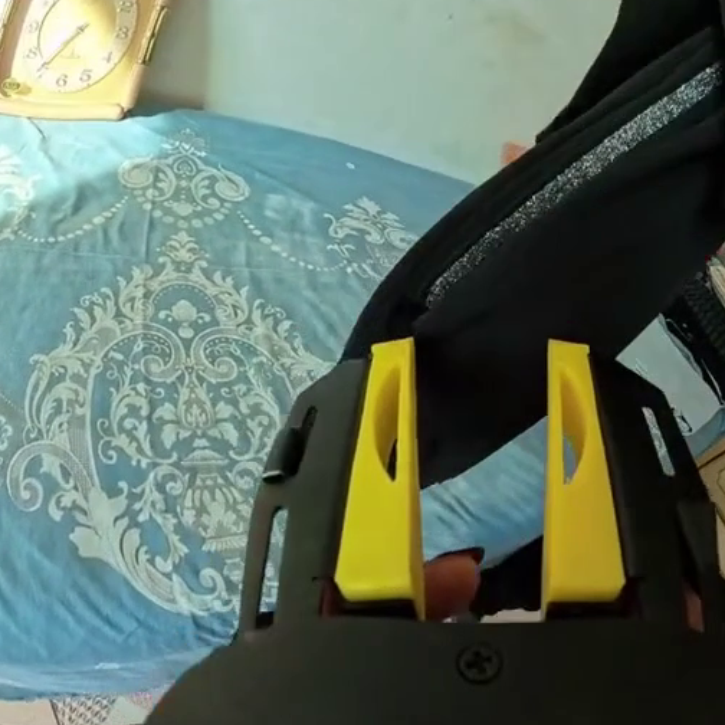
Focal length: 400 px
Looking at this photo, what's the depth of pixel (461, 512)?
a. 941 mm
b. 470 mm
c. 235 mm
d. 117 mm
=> b
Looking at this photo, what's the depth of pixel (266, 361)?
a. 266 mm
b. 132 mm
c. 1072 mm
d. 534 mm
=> d
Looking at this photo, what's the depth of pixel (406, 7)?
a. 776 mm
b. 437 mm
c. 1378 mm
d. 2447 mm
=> a
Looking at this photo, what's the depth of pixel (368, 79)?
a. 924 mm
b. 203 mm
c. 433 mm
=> a
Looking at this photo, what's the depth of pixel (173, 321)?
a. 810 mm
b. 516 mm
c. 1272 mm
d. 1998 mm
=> b
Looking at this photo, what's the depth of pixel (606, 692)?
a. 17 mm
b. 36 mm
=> b
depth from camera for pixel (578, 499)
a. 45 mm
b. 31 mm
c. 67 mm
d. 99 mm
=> c
